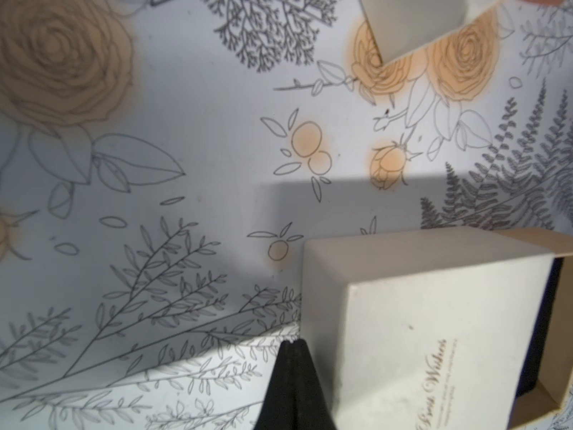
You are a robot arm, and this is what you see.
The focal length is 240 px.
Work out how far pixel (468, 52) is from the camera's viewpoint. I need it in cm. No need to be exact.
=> 10 cm
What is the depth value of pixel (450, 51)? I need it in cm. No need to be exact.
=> 10 cm
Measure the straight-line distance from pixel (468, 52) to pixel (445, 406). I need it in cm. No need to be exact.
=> 14 cm
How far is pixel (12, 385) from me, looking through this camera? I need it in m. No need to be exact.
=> 0.08 m
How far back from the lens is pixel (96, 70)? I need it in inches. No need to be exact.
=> 3 in
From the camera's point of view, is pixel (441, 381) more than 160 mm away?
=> no
